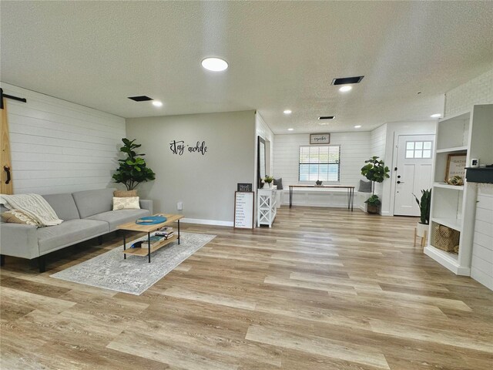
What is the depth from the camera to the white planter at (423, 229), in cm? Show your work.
Edges: (420, 223), (420, 237)
Physical size across the line of sight ≈ 23.4 cm
Size in the image = 237 − 223 = 14 px
Focal length ≈ 210 px
Depth = focal length × physical size / size in the image = 210 × 23.4 / 14 = 351.0 cm
